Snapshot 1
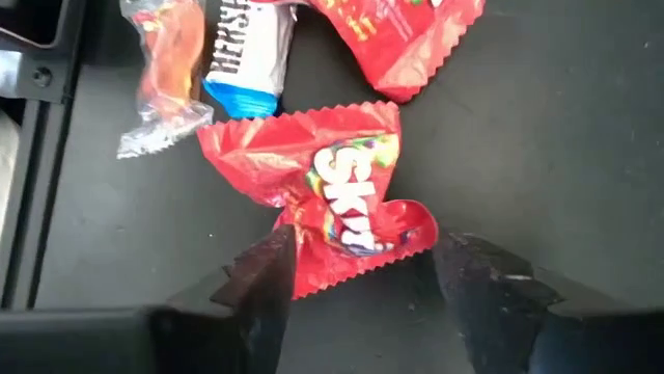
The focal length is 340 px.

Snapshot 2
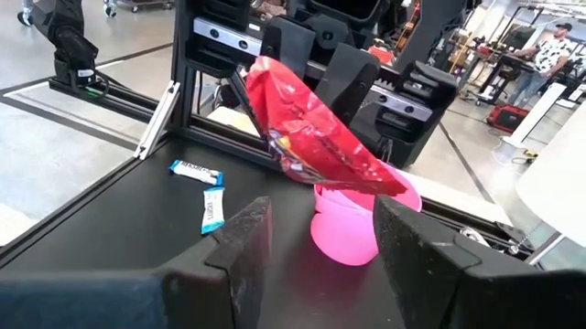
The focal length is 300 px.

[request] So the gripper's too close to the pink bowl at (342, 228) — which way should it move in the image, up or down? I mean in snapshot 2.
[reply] up
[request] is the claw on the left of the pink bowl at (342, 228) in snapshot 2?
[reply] Yep
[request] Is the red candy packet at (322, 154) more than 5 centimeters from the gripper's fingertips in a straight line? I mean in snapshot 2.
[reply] Nope
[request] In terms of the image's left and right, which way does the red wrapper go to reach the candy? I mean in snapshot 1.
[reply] left
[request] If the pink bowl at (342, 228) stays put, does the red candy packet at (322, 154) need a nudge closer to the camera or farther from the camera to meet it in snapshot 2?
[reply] farther
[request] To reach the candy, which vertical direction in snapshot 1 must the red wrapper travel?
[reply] up
